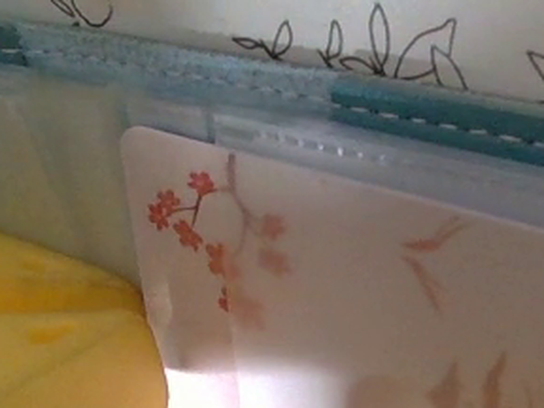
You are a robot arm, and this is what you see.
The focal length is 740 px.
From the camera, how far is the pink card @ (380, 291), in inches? 3 inches.
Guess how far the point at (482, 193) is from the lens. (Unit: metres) 0.07 metres.
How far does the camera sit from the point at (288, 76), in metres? 0.08 metres.
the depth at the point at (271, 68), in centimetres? 8 centimetres.
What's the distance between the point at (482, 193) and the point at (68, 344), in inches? 2 inches.
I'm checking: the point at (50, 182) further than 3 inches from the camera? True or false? True.
